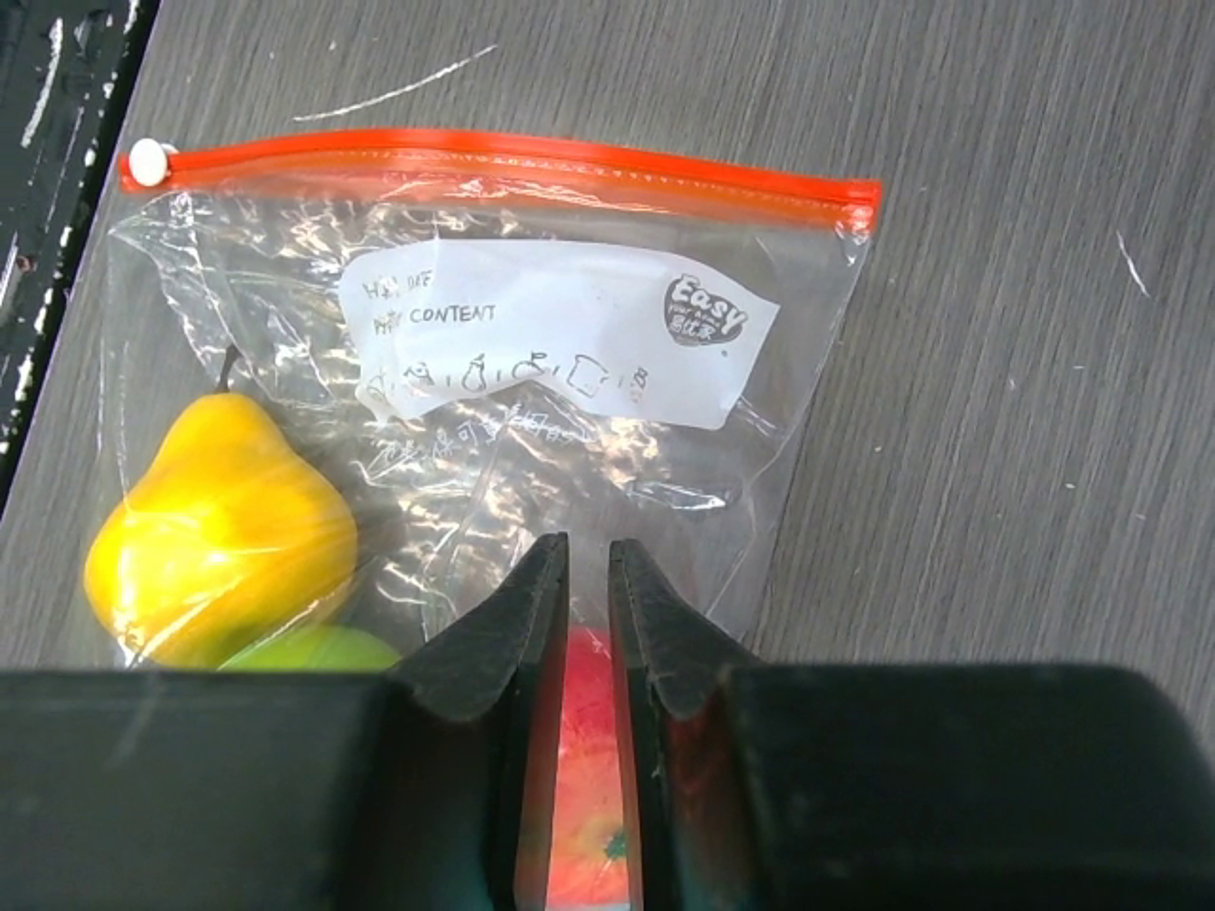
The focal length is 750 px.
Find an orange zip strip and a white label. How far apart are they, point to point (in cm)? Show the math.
Orange zip strip: pixel (348, 162), depth ≈ 23.0 cm
White label: pixel (638, 333), depth ≈ 21.4 cm
Offset across the image ≈ 10.6 cm
Depth offset = 23.0 - 21.4 = 1.6 cm
Straight-line distance = √(offset across the image² + depth offset²) = √(10.6² + 1.6²) = 10.7 cm
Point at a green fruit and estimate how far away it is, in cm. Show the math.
Pixel: (314, 646)
Edge pixels: (245, 649), (393, 649)
Span in pixels = 393 - 245 = 148 px
Physical span ≈ 4.4 cm
Depth = focal length · physical span / span in pixels = 750 · 4.4 / 148 = 22.3 cm
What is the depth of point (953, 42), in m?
0.27
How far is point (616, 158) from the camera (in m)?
0.20
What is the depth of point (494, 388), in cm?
21.9
